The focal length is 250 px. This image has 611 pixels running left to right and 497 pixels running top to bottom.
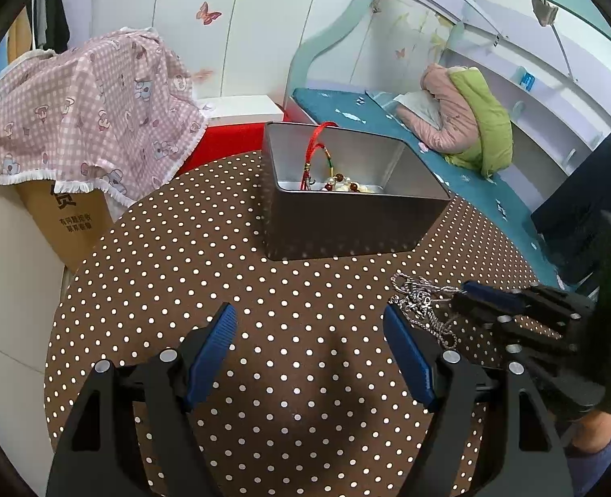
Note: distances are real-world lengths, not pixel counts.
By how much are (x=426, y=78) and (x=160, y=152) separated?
4.643 ft

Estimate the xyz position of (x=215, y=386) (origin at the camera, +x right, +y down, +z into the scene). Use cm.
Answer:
(-5.3, 8.2, 12.4)

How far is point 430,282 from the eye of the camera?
0.203 m

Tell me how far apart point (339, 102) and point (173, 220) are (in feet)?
4.291

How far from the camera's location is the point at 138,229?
176mm

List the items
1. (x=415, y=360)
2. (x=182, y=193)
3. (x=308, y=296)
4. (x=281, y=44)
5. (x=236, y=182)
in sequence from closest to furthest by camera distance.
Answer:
(x=415, y=360) → (x=308, y=296) → (x=182, y=193) → (x=236, y=182) → (x=281, y=44)

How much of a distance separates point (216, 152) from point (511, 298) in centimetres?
116.6

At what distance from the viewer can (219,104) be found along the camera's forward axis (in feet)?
3.397

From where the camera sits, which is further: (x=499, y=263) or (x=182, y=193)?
(x=499, y=263)

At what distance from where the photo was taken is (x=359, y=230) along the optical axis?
6.97 inches

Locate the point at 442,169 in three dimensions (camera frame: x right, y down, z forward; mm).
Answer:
(640, -366, 989)

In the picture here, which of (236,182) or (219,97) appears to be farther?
(219,97)

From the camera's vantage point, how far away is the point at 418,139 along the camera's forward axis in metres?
1.131

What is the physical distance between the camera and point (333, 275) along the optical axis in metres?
0.189

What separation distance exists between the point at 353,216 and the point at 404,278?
81mm

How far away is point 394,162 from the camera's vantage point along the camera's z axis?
0.239 meters

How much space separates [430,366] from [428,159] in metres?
1.186

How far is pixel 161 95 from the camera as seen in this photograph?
2.305 feet

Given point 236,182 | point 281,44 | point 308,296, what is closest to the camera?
point 308,296

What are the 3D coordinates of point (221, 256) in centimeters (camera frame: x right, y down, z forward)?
(-6.3, 0.6, 17.9)

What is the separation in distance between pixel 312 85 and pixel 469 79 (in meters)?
0.913

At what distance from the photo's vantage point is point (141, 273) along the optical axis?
0.155 meters

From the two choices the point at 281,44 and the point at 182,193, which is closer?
the point at 182,193
